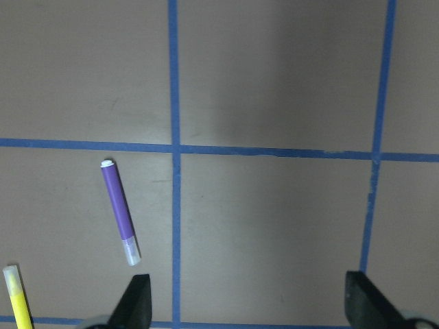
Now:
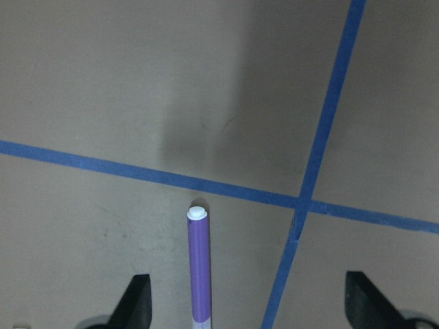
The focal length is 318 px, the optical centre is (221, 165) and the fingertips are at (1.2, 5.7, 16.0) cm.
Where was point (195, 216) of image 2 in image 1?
[104, 165]
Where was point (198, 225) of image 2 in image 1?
[108, 170]
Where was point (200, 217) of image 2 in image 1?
[107, 165]
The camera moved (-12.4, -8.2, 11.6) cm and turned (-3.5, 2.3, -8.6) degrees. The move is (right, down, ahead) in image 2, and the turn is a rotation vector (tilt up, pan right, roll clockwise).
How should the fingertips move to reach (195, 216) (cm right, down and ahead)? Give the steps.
Same point in image 1: (104, 165)
Lens distortion: small
Corrected for the turn = (104, 165) rotated by (3.5, -2.3, 8.6) degrees = (92, 127)
Disparity in x = 92 - 195 = -103 px
Pixels from centre = 92 - 221 = -129 px
Depth = (focal length * move right - pixels from centre * move ahead) / disparity = (318 * (-12.4) - (-129) * 11.6) / (-103) = (-3943.2 - (-1496.4)) / (-103) = -2446.8 / (-103) = 23.8 cm
Right of the camera = (x - centre x) * depth / focal length = (195 - 221) * 23.8 / 318 = -1.9 cm
Down from the camera = (y - centre y) * depth / focal length = (216 - 165) * 23.8 / 318 = 3.8 cm
From the fingertips = (right, down, depth) - fingertips = (-1.9, 3.8, 23.8) - (1.2, 5.7, 16.0) = (-3.1, -1.9, 7.8) cm
Would closing now pinch that exact spot? no
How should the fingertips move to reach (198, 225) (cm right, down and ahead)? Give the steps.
Same point in image 1: (108, 170)
Lens distortion: small
Corrected for the turn = (108, 170) rotated by (3.5, -2.3, 8.6) degrees = (95, 132)
Disparity in x = 95 - 198 = -103 px
Pixels from centre = 95 - 221 = -126 px
Depth = (focal length * move right - pixels from centre * move ahead) / disparity = (318 * (-12.4) - (-126) * 11.6) / (-103) = (-3943.2 - (-1461.6)) / (-103) = -2481.6 / (-103) = 24.1 cm
Right of the camera = (x - centre x) * depth / focal length = (198 - 221) * 24.1 / 318 = -1.7 cm
Down from the camera = (y - centre y) * depth / focal length = (225 - 165) * 24.1 / 318 = 4.5 cm
From the fingertips = (right, down, depth) - fingertips = (-1.7, 4.5, 24.1) - (1.2, 5.7, 16.0) = (-2.9, -1.2, 8.1) cm
Would closing now pinch that exact spot? no
